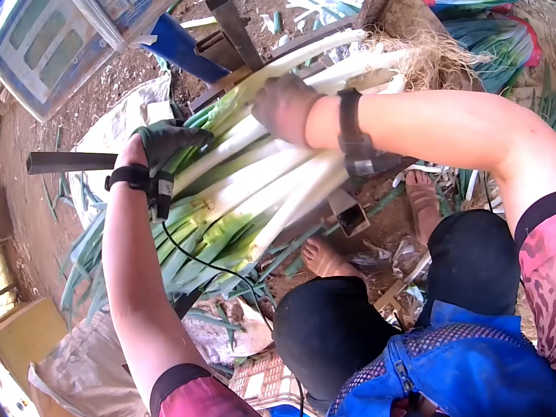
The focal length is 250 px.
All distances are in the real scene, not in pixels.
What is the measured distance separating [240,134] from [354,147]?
0.670 ft

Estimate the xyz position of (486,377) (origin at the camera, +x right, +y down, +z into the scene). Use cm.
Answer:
(14.9, 13.4, 10.5)

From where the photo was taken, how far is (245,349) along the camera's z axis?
81.5cm

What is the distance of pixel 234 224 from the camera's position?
14.58 inches

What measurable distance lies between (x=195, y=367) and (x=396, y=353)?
0.209 metres

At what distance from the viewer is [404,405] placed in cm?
15.2

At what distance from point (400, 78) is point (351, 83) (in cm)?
9.1

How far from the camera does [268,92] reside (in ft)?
1.032

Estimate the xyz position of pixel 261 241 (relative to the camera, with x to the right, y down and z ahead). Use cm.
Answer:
(-2.4, 4.7, 36.0)

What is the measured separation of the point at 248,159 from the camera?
0.390 m

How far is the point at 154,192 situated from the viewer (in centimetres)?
31.4

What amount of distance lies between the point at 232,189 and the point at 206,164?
5.7 cm

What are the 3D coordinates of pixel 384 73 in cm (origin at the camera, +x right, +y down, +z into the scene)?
(17.8, -23.9, 36.1)

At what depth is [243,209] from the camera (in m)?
0.363

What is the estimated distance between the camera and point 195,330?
0.898 meters

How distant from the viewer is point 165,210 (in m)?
0.324
